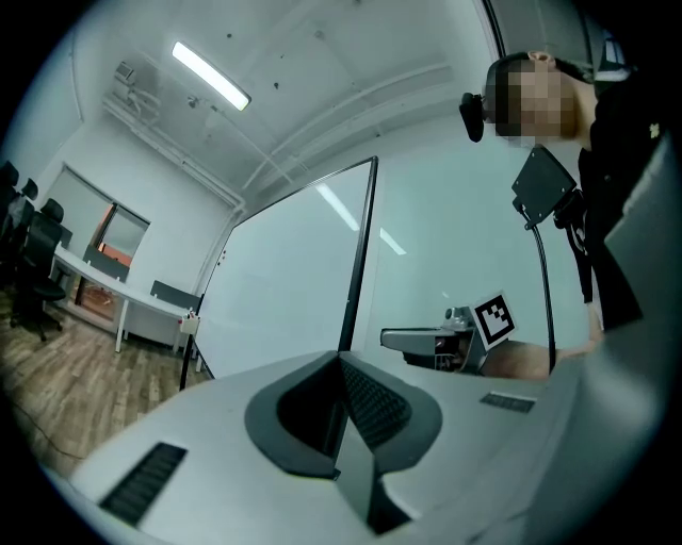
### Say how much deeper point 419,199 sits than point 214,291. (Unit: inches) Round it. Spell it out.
Five inches

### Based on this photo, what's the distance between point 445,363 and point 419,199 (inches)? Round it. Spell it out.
Forty-one inches

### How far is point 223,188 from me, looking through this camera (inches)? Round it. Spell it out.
Eighty-nine inches

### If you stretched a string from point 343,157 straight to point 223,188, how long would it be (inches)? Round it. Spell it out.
Eighty-three inches

